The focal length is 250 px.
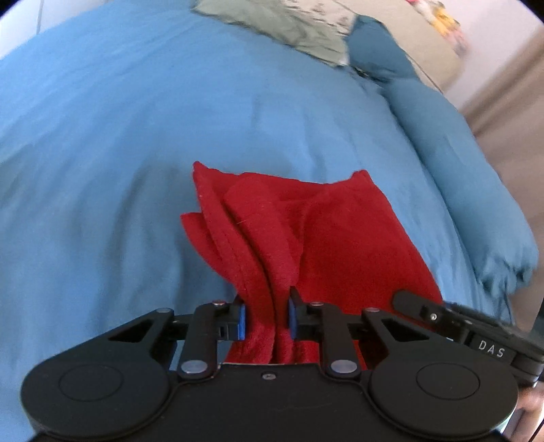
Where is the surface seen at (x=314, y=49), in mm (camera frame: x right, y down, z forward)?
(173, -714, 762)

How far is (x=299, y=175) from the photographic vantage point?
35.4 cm

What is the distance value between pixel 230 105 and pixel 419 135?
64.3 cm

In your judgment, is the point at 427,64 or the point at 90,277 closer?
the point at 90,277

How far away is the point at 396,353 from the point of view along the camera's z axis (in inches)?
2.50

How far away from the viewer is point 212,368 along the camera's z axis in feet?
0.201

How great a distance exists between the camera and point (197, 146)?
0.964ft

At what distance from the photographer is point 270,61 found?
57.1 centimetres

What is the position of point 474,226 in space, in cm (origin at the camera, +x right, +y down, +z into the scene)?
(50.0, -2.6, 46.7)

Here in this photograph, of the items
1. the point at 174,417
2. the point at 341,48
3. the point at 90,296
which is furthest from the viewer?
the point at 341,48

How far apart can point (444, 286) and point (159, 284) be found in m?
0.474

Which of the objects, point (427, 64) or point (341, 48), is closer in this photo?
point (341, 48)

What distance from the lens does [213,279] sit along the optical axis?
223mm

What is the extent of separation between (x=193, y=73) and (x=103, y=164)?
279 millimetres

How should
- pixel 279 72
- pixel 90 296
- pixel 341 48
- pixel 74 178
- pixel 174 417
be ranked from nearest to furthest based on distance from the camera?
pixel 174 417
pixel 90 296
pixel 74 178
pixel 279 72
pixel 341 48

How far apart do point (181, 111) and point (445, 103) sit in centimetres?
102.0

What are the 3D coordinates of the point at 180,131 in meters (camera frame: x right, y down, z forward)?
(-0.115, -0.135, 0.292)

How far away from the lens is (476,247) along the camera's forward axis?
453 millimetres

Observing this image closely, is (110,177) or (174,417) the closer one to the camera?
(174,417)

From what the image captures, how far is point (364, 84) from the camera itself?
0.860 m

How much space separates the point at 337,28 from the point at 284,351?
140.7 cm

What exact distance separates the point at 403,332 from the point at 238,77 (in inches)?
20.50

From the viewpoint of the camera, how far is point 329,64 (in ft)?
2.610
